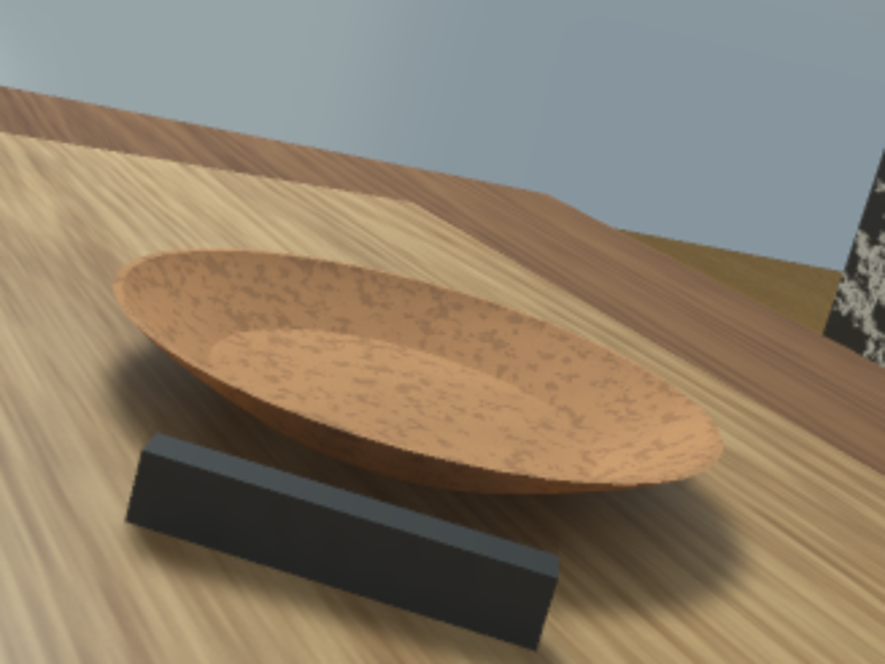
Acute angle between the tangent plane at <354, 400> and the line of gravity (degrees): 90
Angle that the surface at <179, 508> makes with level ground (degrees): 90
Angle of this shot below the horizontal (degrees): 14
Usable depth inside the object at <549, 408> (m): 0.013
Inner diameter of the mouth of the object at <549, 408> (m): 0.140
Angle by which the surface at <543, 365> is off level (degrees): 29
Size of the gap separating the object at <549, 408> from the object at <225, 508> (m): 0.016
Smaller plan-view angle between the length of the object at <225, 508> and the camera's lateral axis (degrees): 5
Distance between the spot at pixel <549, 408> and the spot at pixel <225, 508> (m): 0.136
